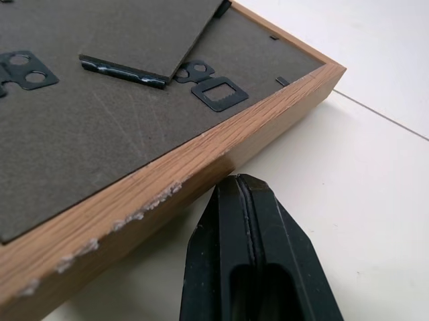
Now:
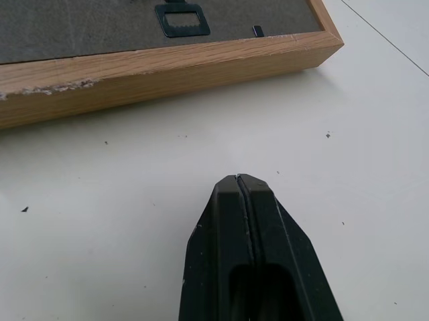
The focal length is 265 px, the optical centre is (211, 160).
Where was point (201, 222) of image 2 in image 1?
on the gripper
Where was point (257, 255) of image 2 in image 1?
on the gripper
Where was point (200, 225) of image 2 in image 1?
on the gripper
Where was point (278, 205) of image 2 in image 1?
on the gripper
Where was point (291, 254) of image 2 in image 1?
on the gripper
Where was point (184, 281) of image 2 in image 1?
on the gripper
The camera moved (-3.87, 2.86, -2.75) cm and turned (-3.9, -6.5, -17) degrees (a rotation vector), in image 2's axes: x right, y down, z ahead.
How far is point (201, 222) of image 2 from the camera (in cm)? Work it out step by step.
In image 1: it moves with the camera, so can't triangulate
Depth by eye ≈ 7.3 cm
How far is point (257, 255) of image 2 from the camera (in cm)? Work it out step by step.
In image 1: it moves with the camera, so can't triangulate
Depth by eye ≈ 6.0 cm
